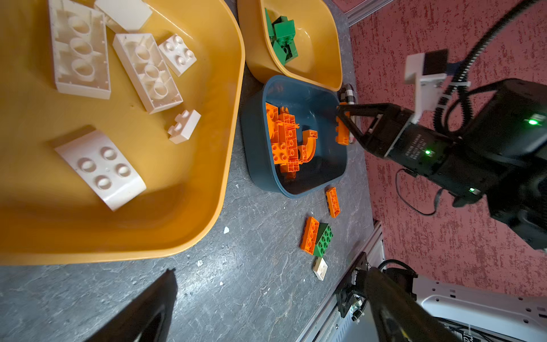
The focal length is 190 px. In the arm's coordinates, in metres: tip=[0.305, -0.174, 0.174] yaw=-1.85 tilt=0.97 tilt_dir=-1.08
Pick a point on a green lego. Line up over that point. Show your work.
Green lego: pixel (323, 232)
Where the gripper would land: (189, 246)
Error right in the image ~ 0.311 m
Error up in the image ~ -0.029 m (measured parallel to the ground, though from here the point appears above the landing spot)
Image right, in the arm's axes = (cos(yaw), sin(yaw)) = (cos(-1.85), sin(-1.85)) = (-0.276, -0.961)
Image up, in the arm's axes = (-sin(yaw), cos(yaw)) = (0.961, -0.276)
Move = error right * image right + error up * image up = 0.311 * (-0.276, -0.961) + (-0.029) * (0.961, -0.276) = (-0.114, -0.291) m
Target = tip + move = (0.305, -0.174) + (-0.114, -0.291) = (0.191, -0.465) m
Distance to move = sqrt((-0.114)**2 + (-0.291)**2) = 0.313 m
Lined up before moving (within 0.02 m)? 0.313 >= 0.02, so no
